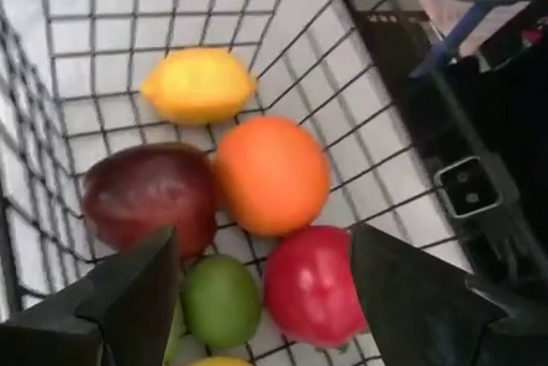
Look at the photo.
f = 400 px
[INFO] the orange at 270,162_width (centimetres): 6.5
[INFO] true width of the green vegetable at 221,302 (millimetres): 41
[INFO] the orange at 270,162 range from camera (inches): 8.9
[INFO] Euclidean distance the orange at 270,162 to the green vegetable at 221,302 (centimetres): 8.1
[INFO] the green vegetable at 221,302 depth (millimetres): 215
